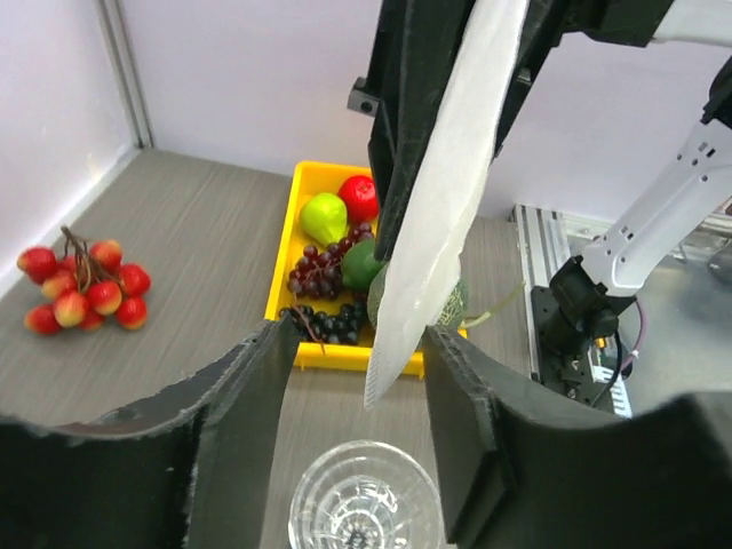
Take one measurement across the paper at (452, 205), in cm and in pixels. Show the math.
Actual size ~ 2.0 cm
Edges: (412, 193), (475, 213)
Size in the image = sqrt((475 - 412)**2 + (213 - 193)**2) = 66 px
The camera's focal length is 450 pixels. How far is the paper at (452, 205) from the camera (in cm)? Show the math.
Distance from the camera = focal length * actual size / size in the image = 450 * 2.0 / 66 = 13.6 cm
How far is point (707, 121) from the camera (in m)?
0.405
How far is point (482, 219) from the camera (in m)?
0.816
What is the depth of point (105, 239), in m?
0.669
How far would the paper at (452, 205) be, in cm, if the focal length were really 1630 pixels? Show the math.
Distance from the camera = focal length * actual size / size in the image = 1630 * 2.0 / 66 = 49.4 cm
